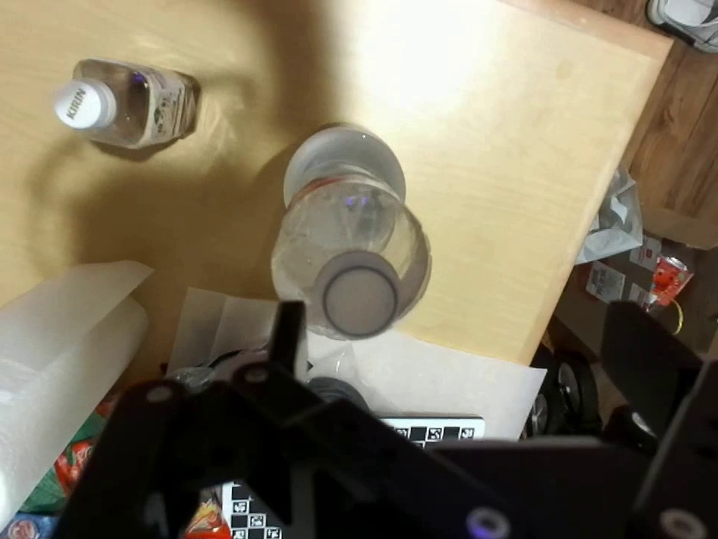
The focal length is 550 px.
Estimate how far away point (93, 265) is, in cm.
58.7
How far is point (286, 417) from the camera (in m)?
0.099
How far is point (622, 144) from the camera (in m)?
0.586
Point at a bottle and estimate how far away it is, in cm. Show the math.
Position in the image: (124, 102)
Opposite edges: (118, 145), (132, 64)
Size in pixels = √((132 − 118)² + (145 − 64)²) = 82 px
Actual size ≈ 5.8 cm
Depth = focal length × actual size / size in pixels = 550 × 5.8 / 82 = 38.9 cm
